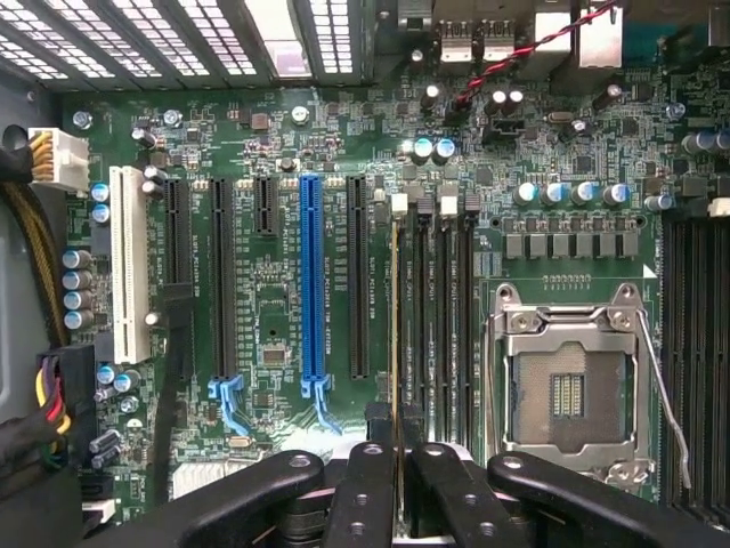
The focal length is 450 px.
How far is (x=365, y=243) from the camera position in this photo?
7.82 inches

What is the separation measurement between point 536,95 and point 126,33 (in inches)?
6.66

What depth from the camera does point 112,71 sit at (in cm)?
18.6

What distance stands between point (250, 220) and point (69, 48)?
3.65 inches

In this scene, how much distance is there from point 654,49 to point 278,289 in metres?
0.198

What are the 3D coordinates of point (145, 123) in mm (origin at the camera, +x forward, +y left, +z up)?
(204, 100, 71)

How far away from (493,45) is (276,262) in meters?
0.132

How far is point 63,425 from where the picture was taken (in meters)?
0.165

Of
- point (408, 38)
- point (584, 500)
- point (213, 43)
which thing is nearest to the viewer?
point (584, 500)

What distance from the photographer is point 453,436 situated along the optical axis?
20.4 centimetres

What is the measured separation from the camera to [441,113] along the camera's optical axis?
0.669ft

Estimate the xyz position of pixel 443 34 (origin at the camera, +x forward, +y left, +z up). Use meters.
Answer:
(0.187, -0.033, 0.102)

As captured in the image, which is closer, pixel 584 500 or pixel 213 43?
pixel 584 500

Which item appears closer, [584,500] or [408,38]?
[584,500]

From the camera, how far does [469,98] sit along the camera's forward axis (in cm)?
18.5

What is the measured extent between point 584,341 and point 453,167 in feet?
0.322

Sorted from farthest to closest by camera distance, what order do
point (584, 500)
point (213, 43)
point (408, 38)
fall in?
1. point (408, 38)
2. point (213, 43)
3. point (584, 500)

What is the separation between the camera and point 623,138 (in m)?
0.204

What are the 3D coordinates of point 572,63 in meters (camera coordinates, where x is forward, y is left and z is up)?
(0.179, -0.084, 0.087)

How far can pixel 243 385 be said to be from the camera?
8.18 inches

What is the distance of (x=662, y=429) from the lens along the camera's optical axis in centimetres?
20.5

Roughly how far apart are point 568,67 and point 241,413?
0.679 feet

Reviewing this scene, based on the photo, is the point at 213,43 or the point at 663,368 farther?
the point at 663,368
